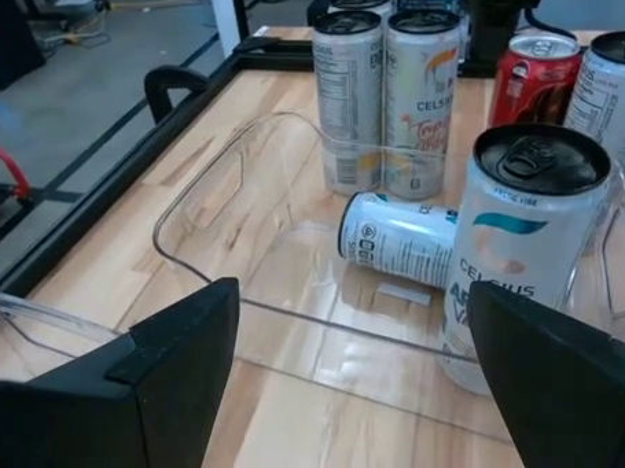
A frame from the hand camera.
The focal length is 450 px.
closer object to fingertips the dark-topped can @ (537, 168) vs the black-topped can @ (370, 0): dark-topped can
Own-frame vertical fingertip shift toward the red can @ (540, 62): up
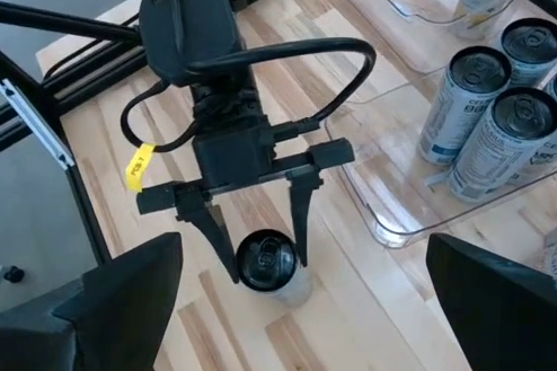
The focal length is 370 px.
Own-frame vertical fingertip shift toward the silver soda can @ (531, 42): up
